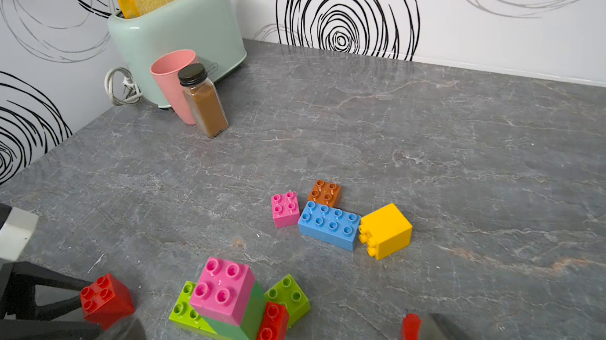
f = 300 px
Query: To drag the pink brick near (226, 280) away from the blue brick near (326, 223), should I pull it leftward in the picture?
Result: Yes.
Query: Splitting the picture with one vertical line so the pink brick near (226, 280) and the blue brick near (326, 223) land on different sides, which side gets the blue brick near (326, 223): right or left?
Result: Right.
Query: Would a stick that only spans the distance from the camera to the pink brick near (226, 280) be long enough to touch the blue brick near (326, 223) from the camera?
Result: No.
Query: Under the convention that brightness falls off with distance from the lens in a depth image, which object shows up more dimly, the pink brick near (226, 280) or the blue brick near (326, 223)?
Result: The blue brick.
